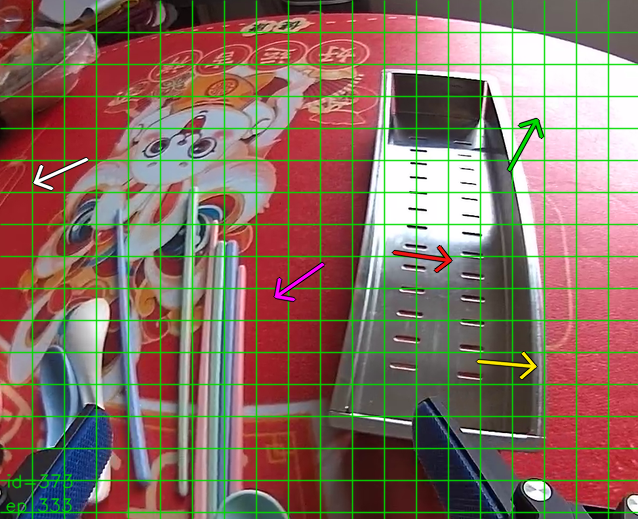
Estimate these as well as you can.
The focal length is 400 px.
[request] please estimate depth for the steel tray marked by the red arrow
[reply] 244 millimetres
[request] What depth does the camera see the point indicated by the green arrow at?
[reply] 321 millimetres
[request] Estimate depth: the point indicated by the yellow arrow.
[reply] 160 millimetres
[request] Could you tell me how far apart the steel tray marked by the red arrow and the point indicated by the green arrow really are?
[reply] 193 millimetres
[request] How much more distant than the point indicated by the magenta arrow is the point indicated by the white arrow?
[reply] 129 millimetres
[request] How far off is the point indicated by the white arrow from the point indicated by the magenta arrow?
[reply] 340 millimetres
